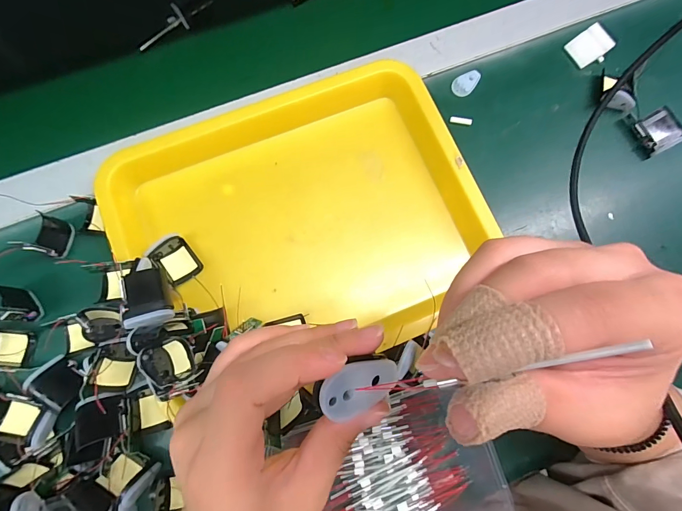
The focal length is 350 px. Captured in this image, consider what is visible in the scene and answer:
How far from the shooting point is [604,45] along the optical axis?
38.3 cm

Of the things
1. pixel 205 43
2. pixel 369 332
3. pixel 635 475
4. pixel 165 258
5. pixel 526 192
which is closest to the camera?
pixel 369 332

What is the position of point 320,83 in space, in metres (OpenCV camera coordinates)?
(-0.022, -0.181, 0.369)

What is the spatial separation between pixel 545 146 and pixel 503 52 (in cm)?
11.5

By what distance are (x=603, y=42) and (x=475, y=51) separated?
0.444 feet

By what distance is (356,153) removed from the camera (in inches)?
14.41

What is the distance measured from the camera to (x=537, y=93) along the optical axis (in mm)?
388

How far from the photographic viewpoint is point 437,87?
38.6 cm

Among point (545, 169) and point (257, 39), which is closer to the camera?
point (545, 169)

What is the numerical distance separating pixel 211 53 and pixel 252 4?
74 mm

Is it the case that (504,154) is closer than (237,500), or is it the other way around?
(237,500)

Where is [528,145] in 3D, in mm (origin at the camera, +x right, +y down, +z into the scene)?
(201, -117, 377)

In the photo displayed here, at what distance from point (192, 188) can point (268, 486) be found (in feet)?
0.966

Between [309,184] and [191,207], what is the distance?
0.394ft

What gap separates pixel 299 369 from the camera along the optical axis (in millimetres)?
123

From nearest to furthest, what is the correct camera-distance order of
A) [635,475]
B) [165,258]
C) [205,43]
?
1. [635,475]
2. [165,258]
3. [205,43]

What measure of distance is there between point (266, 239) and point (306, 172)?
8.0 cm

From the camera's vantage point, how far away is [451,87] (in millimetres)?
387

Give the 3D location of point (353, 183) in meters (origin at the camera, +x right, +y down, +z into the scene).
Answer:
(0.012, -0.074, 0.364)

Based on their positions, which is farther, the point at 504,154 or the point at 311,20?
the point at 311,20

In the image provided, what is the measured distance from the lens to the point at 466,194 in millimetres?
331

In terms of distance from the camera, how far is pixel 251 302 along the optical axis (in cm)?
33.1

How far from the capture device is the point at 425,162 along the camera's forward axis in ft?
1.182
